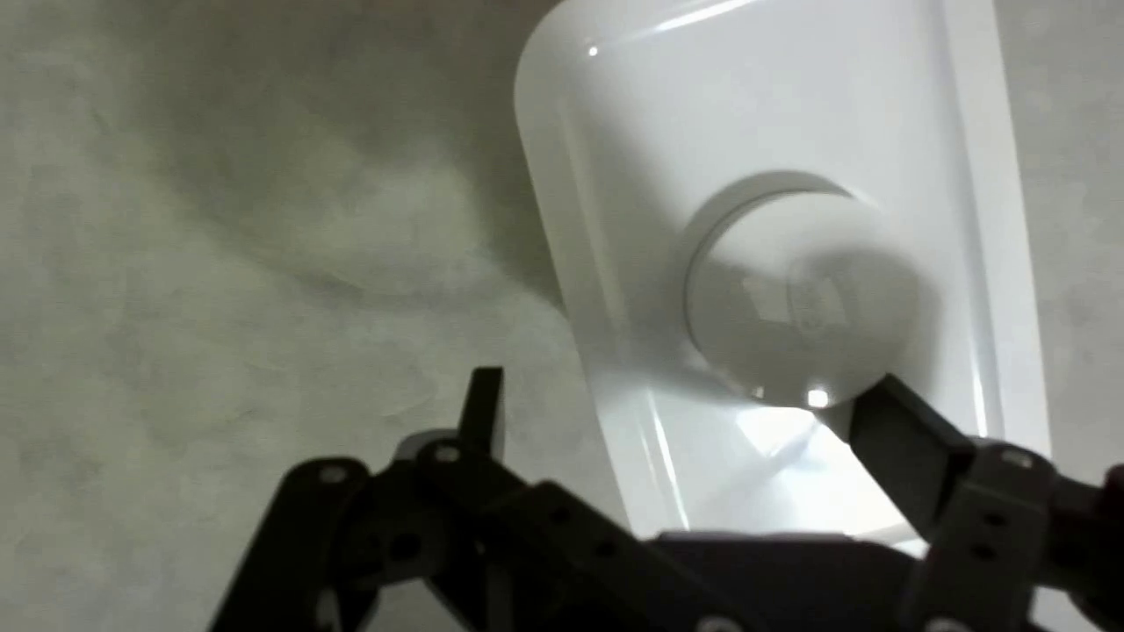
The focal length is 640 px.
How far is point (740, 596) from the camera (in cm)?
8.3
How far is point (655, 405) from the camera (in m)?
0.16
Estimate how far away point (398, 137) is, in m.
0.31
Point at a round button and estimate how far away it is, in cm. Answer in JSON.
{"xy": [802, 277], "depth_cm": 15.0}
